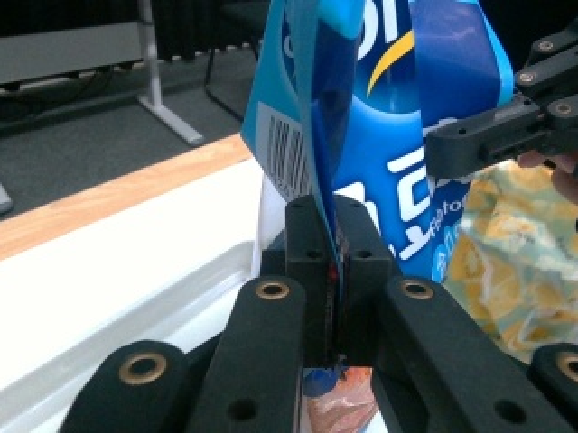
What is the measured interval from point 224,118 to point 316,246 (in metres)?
1.898

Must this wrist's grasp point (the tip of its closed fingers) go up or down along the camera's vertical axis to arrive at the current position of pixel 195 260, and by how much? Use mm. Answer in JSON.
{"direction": "down", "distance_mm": 34}

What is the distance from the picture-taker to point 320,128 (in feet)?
0.268

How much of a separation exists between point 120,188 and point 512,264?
0.412 meters

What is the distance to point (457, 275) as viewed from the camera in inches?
10.92

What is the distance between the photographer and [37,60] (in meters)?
1.445

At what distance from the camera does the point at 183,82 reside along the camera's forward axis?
2.144 metres

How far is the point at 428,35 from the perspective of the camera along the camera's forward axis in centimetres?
15.4

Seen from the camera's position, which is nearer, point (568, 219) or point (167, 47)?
point (568, 219)

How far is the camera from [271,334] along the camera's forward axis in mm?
62

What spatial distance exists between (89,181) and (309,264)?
5.061 ft

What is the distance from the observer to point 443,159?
0.153 m

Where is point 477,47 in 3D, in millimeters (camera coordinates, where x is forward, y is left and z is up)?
(157, -76, 68)

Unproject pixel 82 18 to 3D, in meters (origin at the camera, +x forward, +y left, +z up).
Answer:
(1.781, 0.951, 0.910)

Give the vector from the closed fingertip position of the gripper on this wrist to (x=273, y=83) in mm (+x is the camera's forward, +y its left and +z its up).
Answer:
(9, 13, 49)

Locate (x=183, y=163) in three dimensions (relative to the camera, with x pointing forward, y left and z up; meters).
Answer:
(0.523, 0.141, 0.071)

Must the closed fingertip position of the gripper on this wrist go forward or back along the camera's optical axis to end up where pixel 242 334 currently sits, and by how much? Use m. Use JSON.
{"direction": "back", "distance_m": 0.052}

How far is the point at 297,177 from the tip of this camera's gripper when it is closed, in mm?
27

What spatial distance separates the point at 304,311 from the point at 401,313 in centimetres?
1.7

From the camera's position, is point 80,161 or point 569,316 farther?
point 80,161

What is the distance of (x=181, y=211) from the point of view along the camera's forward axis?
1.375ft

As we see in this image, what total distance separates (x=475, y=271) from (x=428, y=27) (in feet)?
0.567

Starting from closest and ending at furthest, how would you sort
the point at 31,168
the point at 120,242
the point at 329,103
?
the point at 329,103, the point at 120,242, the point at 31,168

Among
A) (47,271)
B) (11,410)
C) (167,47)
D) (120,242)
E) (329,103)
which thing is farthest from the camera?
(167,47)

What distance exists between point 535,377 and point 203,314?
0.955 feet

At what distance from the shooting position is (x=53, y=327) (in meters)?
0.302

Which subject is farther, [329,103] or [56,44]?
[56,44]
